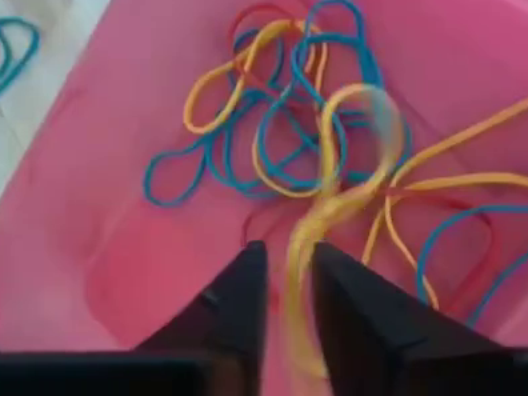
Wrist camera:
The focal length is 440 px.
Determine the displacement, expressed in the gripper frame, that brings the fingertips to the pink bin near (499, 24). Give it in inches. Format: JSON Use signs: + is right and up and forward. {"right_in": 3.3, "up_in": 2.3, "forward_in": 3.2}
